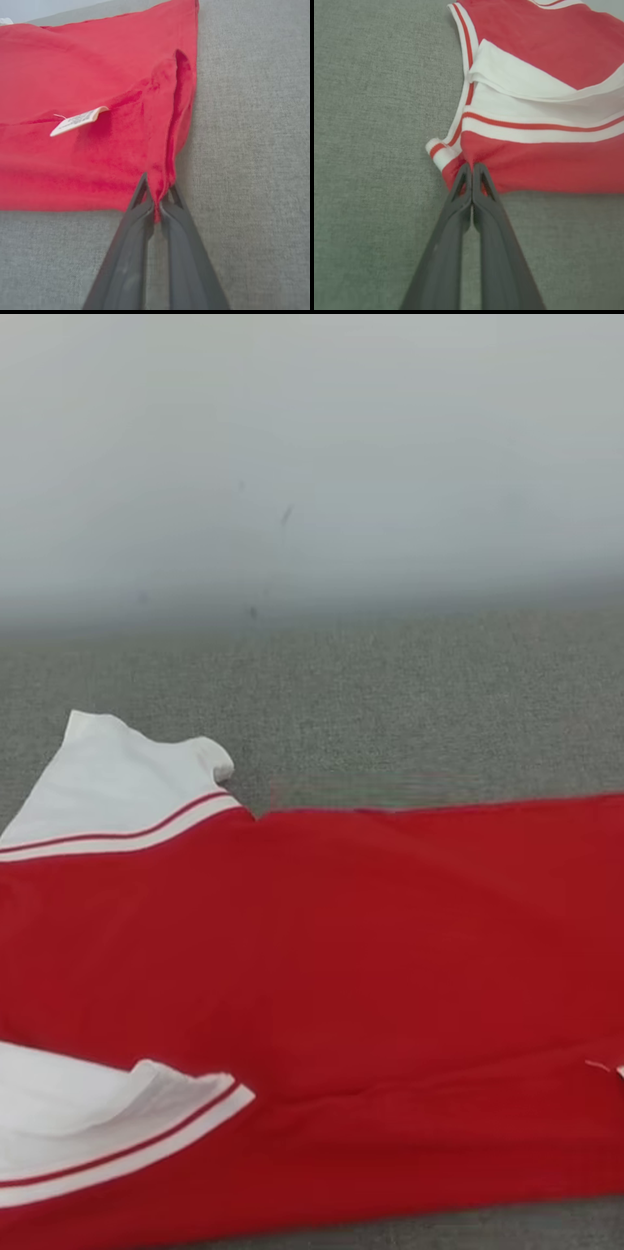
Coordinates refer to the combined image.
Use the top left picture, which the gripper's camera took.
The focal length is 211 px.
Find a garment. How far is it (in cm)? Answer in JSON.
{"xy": [18, 129], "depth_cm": 17.4}
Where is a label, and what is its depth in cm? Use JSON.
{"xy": [78, 121], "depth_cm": 14.8}
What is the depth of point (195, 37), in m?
0.196
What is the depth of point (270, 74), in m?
0.156
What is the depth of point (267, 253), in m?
0.104
